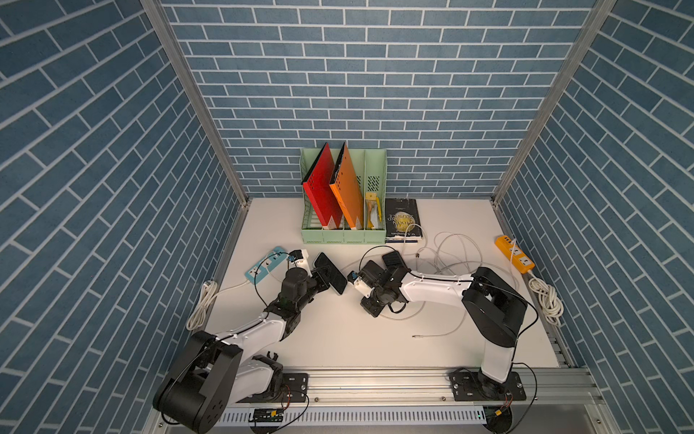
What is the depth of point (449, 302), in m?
0.559
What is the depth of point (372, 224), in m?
1.107
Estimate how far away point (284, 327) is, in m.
0.626
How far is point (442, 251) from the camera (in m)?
1.052
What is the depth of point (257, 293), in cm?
71.2
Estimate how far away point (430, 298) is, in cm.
59.3
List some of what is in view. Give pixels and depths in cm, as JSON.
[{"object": "green plastic file organizer", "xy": [369, 166], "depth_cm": 109.0}, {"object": "orange folder", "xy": [344, 184], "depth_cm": 96.1}, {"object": "yellow small booklet", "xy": [374, 208], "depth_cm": 114.1}, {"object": "red folder", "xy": [316, 182], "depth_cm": 88.5}]
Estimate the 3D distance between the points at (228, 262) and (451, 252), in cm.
86.7
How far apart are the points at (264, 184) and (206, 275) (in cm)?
45.5
